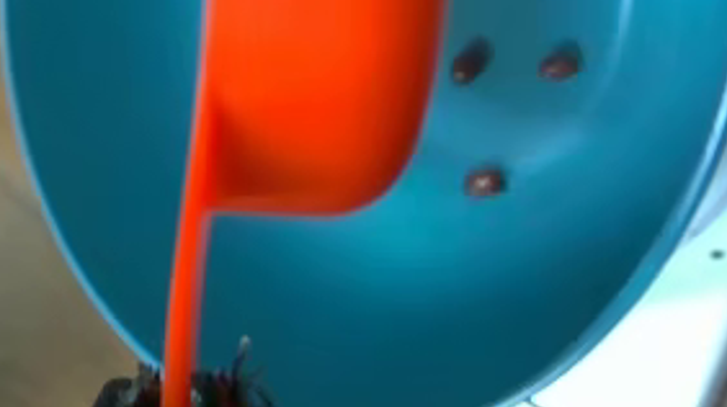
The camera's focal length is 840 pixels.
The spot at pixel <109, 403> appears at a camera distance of 8.4 cm.
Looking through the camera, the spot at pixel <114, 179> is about 20.3 cm away.
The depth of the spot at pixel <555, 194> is 18.4 cm.
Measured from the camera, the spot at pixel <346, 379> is 16.6 cm away.
